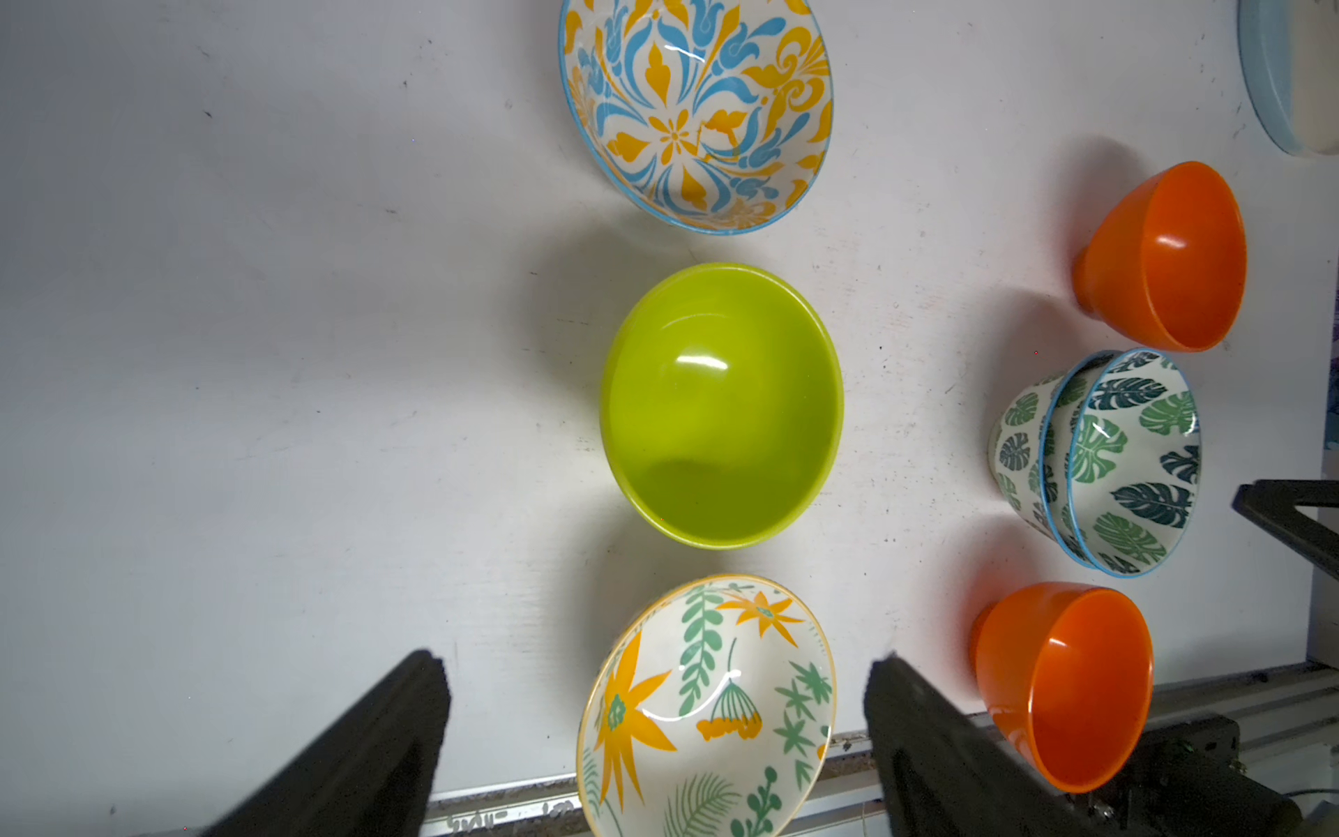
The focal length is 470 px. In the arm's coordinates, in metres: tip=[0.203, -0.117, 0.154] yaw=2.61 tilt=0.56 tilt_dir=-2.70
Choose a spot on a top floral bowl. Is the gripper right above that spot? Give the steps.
Top floral bowl: at (694, 82)
Spot straight below the gripper: (565, 515)
Offset right in the picture: about 0.065 m
Offset up in the picture: about 0.204 m
Picture right, in the arm's axes = (cos(yaw), sin(yaw)) = (cos(2.61), sin(2.61)) = (-0.862, 0.507)
Picture up, in the arm's axes = (-sin(yaw), cos(yaw)) = (-0.507, -0.862)
Move = offset right * picture right + offset up * picture up = 0.065 * (-0.862, 0.507) + 0.204 * (-0.507, -0.862) = (-0.159, -0.143) m
Goal = tip + move = (0.203, -0.117) + (-0.159, -0.143) = (0.044, -0.260) m
Length of the move = sqrt((-0.159)^2 + (-0.143)^2) = 0.214 m
Lined up (within 0.02 m)? 0.214 >= 0.02, so no
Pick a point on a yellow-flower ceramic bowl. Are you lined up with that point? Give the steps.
Yellow-flower ceramic bowl: at (708, 716)
Spot straight below the gripper: (565, 515)
Offset right in the picture: about 0.074 m
Offset up in the picture: about -0.105 m
Picture right, in the arm's axes = (cos(yaw), sin(yaw)) = (cos(2.61), sin(2.61)) = (-0.862, 0.507)
Picture up, in the arm's axes = (-sin(yaw), cos(yaw)) = (-0.507, -0.862)
Move = offset right * picture right + offset up * picture up = 0.074 * (-0.862, 0.507) + (-0.105) * (-0.507, -0.862) = (-0.011, 0.128) m
Goal = tip + move = (0.203, -0.117) + (-0.011, 0.128) = (0.192, 0.011) m
Length of the move = sqrt((-0.011)^2 + 0.128^2) = 0.128 m
Lined up (within 0.02 m)? 0.128 >= 0.02, so no
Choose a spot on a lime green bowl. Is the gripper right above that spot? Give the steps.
Lime green bowl: at (722, 373)
Spot straight below the gripper: (565, 515)
Offset right in the picture: about 0.077 m
Offset up in the picture: about 0.066 m
Picture right, in the arm's axes = (cos(yaw), sin(yaw)) = (cos(2.61), sin(2.61)) = (-0.862, 0.507)
Picture up, in the arm's axes = (-sin(yaw), cos(yaw)) = (-0.507, -0.862)
Move = offset right * picture right + offset up * picture up = 0.077 * (-0.862, 0.507) + 0.066 * (-0.507, -0.862) = (-0.100, -0.018) m
Goal = tip + move = (0.203, -0.117) + (-0.100, -0.018) = (0.103, -0.135) m
Length of the move = sqrt((-0.100)^2 + (-0.018)^2) = 0.102 m
Lined up (within 0.02 m)? 0.102 >= 0.02, so no
